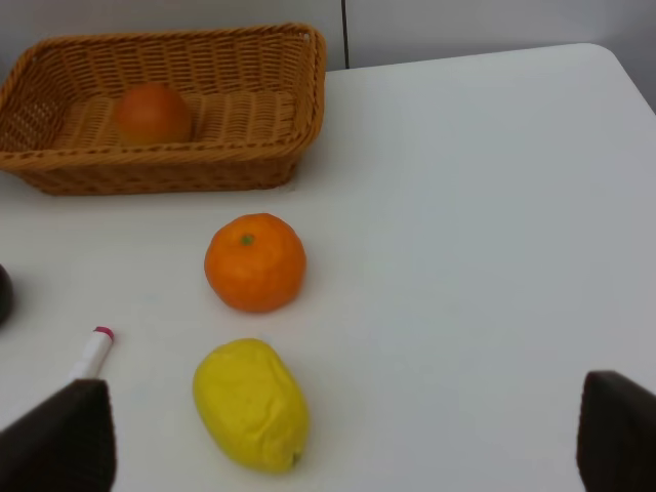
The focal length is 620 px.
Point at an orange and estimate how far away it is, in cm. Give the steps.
Location: (254, 262)
Edge pixels: (215, 291), (297, 237)
Apparent span = √((297 − 215)² + (291 − 237)²) = 98 px
Actual span ≈ 6.9 cm
Depth = focal length × actual span ÷ apparent span = 620 × 6.9 ÷ 98 = 43.7 cm
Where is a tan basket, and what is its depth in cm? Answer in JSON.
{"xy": [309, 72], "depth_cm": 56.9}
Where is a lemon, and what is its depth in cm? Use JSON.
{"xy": [251, 403], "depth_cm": 34.6}
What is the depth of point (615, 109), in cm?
58.3
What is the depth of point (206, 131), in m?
0.606
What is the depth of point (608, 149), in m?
0.545
